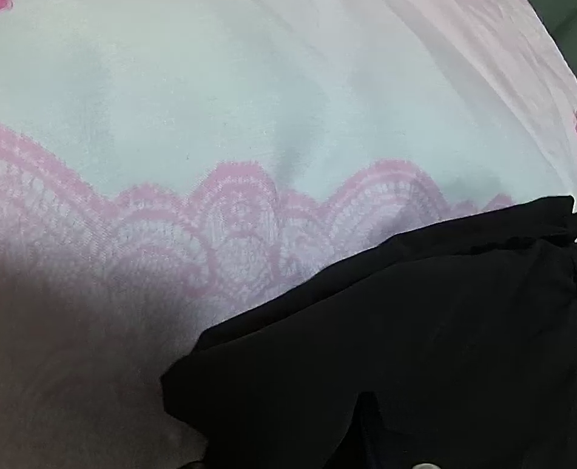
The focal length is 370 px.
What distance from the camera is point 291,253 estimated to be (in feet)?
0.343

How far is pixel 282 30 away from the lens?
0.129 metres

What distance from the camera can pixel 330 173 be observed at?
120mm

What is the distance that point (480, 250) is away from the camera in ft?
0.482

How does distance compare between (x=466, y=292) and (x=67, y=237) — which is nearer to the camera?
(x=67, y=237)

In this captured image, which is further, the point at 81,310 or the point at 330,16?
the point at 330,16

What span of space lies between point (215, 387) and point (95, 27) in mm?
108

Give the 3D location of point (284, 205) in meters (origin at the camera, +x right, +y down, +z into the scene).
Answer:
(-0.001, -0.008, 0.108)

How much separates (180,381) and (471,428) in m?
0.117

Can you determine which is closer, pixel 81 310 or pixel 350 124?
pixel 81 310

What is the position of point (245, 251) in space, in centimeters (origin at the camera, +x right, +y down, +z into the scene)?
(-1.1, 0.4, 9.7)

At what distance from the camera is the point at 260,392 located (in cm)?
8.5

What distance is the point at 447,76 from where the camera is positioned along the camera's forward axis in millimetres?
184

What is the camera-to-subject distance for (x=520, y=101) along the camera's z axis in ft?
0.798

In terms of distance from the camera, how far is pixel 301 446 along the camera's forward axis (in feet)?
0.272

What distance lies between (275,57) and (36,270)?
0.329ft

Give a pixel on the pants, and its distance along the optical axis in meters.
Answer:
[407,346], 0.111 meters

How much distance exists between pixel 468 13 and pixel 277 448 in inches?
13.32
